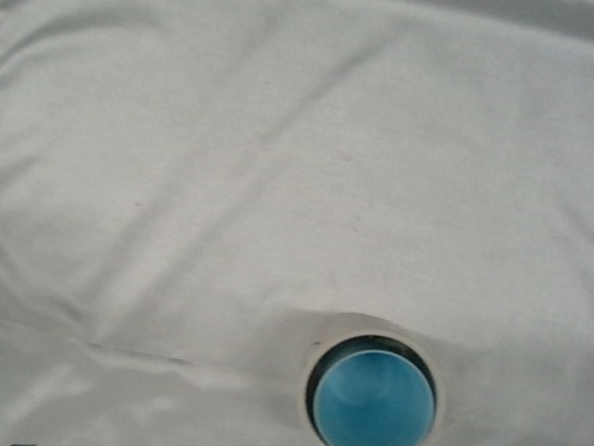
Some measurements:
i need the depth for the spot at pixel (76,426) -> around 45 cm
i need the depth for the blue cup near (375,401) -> around 36 cm
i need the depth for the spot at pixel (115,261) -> around 45 cm
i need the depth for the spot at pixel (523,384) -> around 45 cm
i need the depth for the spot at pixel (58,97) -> around 45 cm
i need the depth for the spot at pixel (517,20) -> around 45 cm
